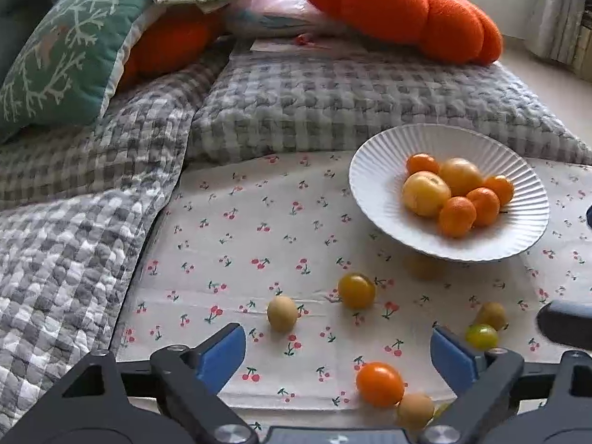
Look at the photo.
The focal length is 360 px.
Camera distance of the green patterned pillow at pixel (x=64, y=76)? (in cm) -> 32.6 centimetres
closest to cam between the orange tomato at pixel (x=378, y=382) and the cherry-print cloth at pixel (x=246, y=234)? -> the orange tomato
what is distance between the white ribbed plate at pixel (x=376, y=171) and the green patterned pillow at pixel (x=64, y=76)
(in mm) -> 436 millimetres
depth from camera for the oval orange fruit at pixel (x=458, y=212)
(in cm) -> 30.4 centimetres
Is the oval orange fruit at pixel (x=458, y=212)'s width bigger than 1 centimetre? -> yes
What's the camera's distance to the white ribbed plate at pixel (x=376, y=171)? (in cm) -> 36.7 centimetres
